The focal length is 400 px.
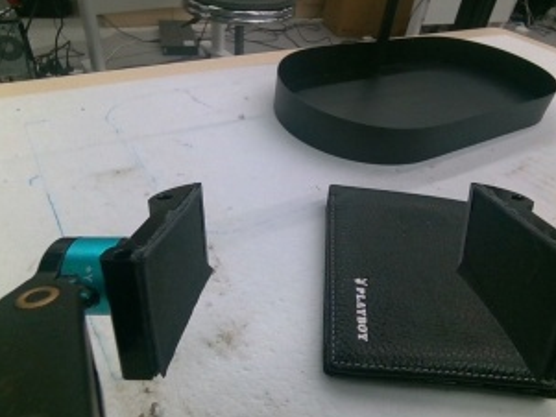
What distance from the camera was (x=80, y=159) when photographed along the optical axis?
26.2 cm

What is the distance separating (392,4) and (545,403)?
0.345m

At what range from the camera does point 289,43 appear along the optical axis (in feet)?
7.695

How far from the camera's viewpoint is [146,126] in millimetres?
300

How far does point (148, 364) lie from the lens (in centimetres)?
7.9

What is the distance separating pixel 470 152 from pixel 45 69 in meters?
1.828

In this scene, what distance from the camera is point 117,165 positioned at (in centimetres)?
26.0

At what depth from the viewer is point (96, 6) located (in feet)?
5.181

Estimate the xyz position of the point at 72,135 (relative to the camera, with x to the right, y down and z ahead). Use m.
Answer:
(-0.141, -0.050, 0.283)

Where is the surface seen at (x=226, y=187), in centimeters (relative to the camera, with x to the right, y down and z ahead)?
(-3.2, -1.3, 25.2)

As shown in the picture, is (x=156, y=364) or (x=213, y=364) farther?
(x=213, y=364)

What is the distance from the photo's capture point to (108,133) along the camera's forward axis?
11.34 inches

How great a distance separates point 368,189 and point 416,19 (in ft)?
7.458

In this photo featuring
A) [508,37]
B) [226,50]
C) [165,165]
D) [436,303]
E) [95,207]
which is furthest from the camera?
[226,50]

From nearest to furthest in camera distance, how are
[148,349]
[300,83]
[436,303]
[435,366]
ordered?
[148,349]
[435,366]
[436,303]
[300,83]

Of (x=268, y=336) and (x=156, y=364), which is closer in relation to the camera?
(x=156, y=364)

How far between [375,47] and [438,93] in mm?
80

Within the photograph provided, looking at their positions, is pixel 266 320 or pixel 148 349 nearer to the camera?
pixel 148 349

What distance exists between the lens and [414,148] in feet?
0.927

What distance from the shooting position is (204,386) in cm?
15.7

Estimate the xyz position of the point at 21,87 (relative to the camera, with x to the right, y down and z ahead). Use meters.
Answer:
(-0.204, -0.096, 0.328)

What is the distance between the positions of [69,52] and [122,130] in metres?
1.805

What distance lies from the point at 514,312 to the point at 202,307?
0.438 feet
